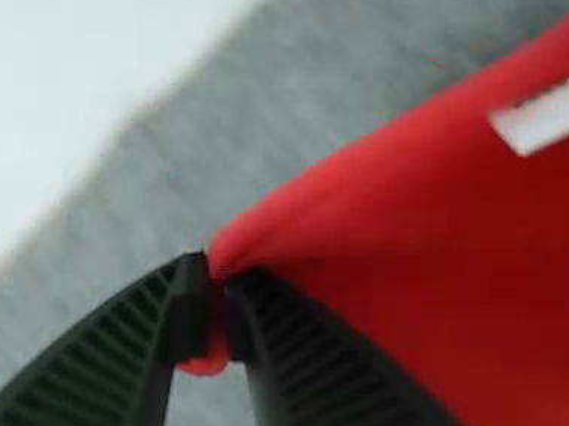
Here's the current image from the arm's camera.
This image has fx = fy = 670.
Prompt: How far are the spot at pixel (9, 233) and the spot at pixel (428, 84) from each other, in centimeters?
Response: 24.0 centimeters or so.

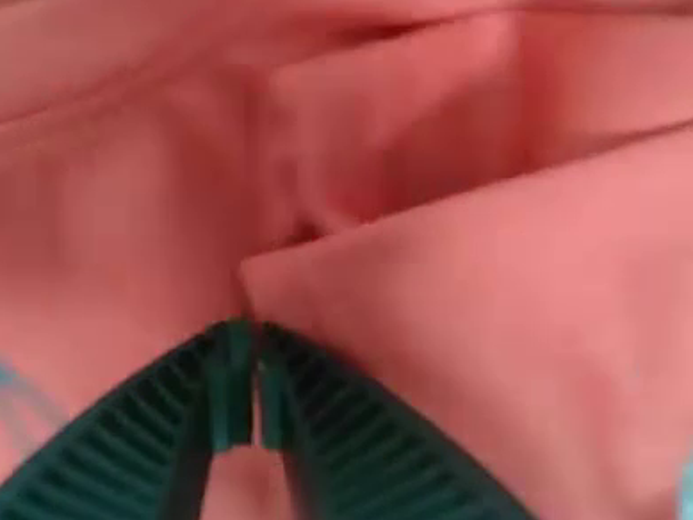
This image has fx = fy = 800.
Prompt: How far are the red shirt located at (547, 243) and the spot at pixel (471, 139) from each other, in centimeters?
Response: 1.7 centimeters or so.

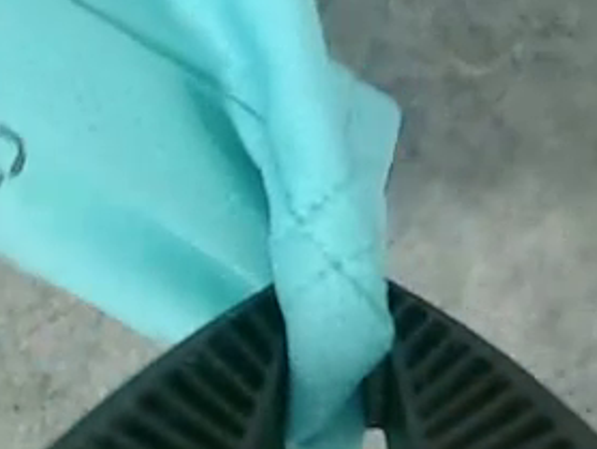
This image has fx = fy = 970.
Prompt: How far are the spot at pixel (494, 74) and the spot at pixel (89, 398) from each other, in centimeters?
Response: 14.4 centimeters or so.

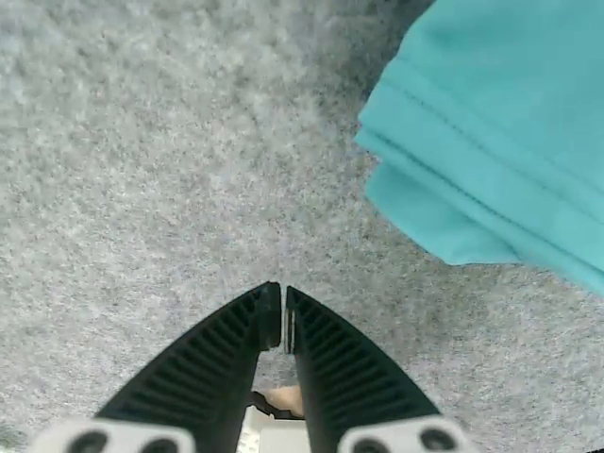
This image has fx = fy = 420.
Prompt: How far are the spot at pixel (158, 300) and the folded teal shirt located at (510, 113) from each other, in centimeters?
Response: 17.7 centimeters or so.

